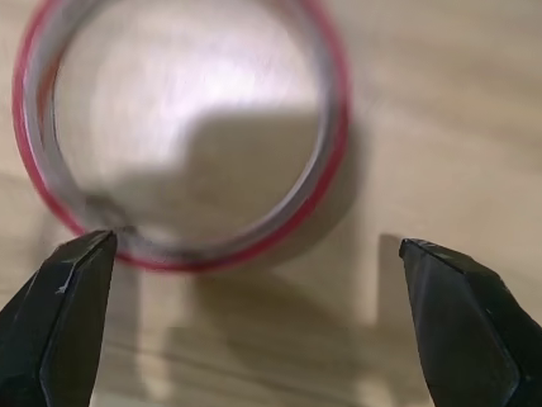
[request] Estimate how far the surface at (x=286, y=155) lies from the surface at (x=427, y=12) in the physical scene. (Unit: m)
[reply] Around 0.053 m.
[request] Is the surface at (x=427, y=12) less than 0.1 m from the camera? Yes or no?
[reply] No.
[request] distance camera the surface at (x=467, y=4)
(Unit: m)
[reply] Around 0.140 m.
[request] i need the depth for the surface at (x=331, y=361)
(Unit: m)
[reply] Around 0.144 m.
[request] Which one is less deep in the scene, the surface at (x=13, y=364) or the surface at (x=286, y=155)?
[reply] The surface at (x=13, y=364).
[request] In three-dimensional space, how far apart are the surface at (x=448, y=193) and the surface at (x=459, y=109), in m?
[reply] Around 0.023 m.
